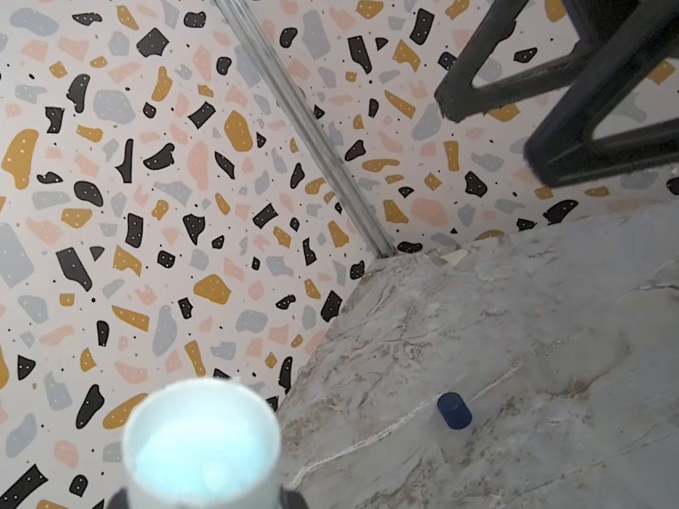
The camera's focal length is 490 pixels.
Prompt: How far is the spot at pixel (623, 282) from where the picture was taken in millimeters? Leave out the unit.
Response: 599

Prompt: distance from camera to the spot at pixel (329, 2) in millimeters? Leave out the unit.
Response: 762

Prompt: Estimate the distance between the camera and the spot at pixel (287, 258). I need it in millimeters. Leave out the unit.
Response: 821

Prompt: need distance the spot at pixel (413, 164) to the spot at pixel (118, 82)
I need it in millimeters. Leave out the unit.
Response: 492

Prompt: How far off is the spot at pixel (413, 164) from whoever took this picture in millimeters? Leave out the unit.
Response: 867

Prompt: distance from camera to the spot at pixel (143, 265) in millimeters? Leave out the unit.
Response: 624

